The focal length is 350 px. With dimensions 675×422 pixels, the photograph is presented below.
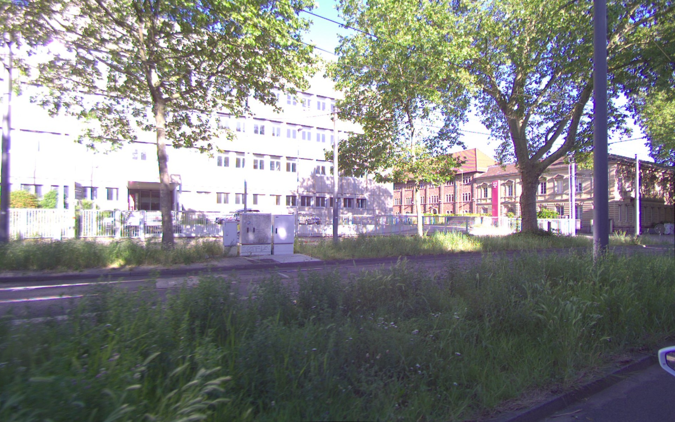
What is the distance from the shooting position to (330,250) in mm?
13211

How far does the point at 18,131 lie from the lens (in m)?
34.8

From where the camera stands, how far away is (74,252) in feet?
33.2

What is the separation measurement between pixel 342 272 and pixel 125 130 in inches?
484

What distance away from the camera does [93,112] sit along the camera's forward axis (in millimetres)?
13851

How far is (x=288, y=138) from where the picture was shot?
49095 millimetres

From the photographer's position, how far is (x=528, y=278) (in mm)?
4599

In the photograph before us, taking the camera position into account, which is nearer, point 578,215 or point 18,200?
point 18,200

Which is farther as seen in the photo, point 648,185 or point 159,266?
point 648,185

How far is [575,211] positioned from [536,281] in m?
60.8

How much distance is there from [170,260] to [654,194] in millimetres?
76322

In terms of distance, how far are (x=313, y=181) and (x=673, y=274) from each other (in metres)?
46.3

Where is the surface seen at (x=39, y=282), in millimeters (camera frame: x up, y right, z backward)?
(-1462, -6677, -7694)

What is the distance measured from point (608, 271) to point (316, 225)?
102 ft

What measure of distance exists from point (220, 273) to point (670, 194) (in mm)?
81267

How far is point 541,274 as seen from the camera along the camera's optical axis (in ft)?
18.0

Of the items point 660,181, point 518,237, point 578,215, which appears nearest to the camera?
point 518,237

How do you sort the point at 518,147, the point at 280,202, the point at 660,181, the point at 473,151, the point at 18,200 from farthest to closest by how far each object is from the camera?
the point at 473,151, the point at 660,181, the point at 280,202, the point at 18,200, the point at 518,147

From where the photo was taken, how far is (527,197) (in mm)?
21791

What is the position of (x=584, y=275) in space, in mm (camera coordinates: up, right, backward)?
(-922, 3798, -5378)

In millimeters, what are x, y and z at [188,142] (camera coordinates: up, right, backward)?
(3119, -6966, -15948)

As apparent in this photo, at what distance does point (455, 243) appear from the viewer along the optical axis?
1623 cm
